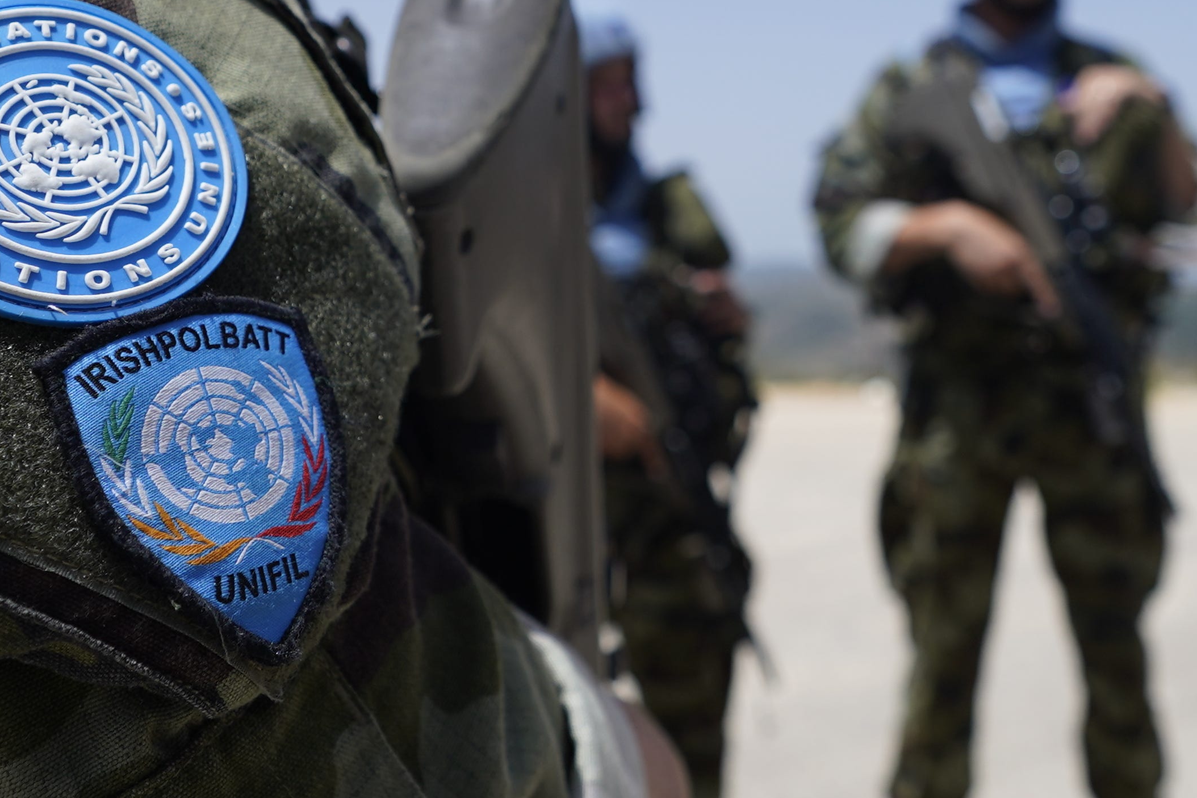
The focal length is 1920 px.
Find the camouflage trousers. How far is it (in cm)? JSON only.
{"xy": [958, 580], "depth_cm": 290.2}
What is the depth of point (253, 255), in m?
0.68
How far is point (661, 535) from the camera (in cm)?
278.9
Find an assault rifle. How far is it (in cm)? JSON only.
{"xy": [1046, 232], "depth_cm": 281.7}
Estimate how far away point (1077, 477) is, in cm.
287.5
